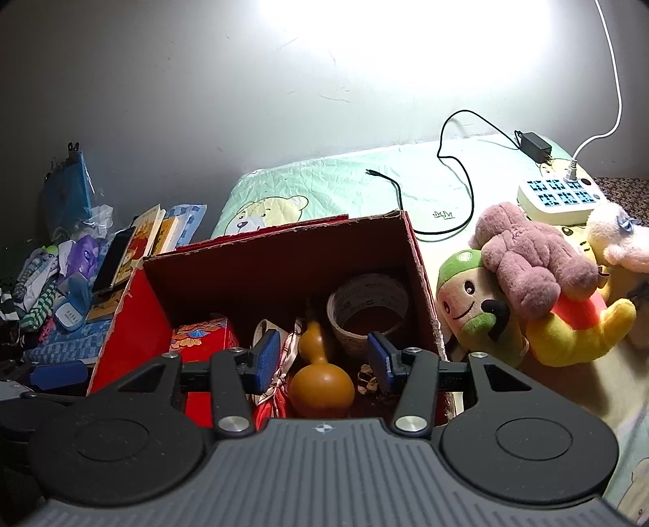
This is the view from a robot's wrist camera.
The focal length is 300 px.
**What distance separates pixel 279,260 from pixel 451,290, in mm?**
174 mm.

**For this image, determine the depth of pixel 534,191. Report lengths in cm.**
38.6 cm.

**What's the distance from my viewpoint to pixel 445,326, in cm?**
31.4 cm.

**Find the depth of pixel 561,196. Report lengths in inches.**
14.3 in.

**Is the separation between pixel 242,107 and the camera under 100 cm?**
Yes.

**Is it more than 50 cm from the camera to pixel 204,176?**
Yes.

